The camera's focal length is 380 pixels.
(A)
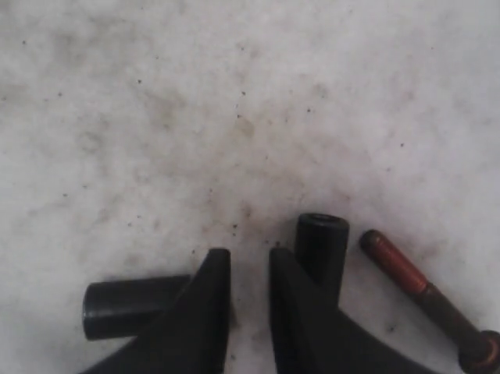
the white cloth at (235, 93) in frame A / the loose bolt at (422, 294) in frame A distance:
10 centimeters
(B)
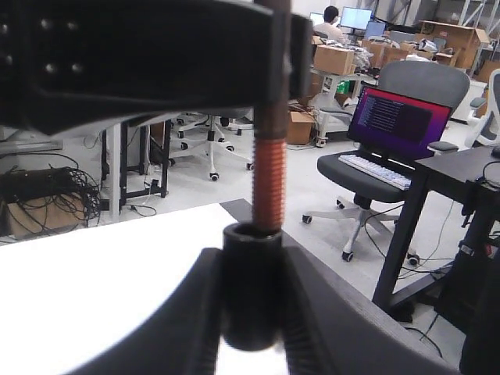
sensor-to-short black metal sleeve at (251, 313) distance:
10 centimeters
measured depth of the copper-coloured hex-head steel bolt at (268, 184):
10 centimeters
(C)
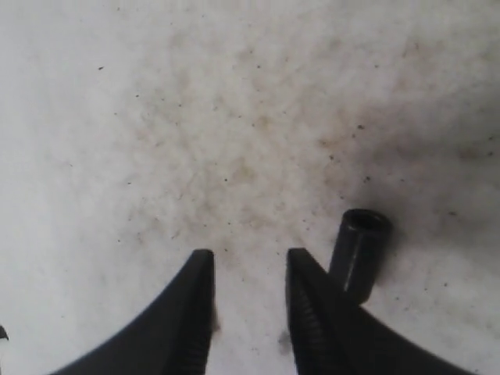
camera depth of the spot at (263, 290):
20 centimeters
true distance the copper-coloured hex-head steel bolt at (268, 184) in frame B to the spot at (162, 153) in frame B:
219 centimeters
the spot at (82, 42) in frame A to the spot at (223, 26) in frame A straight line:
5 centimeters
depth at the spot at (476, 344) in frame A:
14 centimeters
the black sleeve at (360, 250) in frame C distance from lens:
14 centimeters
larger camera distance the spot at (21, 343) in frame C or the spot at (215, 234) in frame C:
The spot at (21, 343) in frame C
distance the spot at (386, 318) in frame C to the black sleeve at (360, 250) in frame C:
4 centimeters
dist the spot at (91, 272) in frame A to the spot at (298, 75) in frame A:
10 centimeters
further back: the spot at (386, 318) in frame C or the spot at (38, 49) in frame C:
The spot at (38, 49) in frame C
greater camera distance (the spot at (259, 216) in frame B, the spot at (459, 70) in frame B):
The spot at (459, 70) in frame B
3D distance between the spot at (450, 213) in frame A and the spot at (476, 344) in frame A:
5 centimeters
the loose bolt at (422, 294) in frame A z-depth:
14 centimeters
